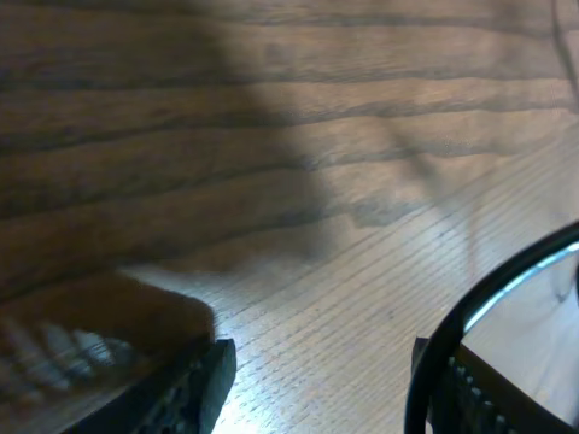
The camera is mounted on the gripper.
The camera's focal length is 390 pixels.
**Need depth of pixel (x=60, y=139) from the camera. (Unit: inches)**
About 3 in.

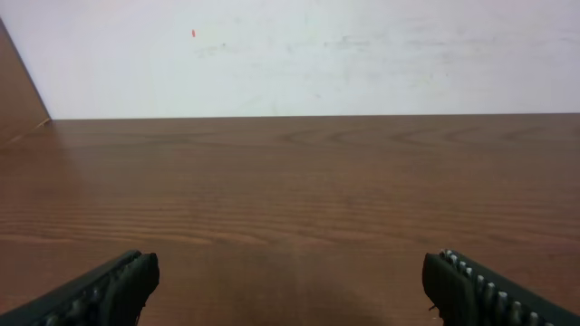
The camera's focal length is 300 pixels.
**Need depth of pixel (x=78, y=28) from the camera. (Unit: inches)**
About 21 in.

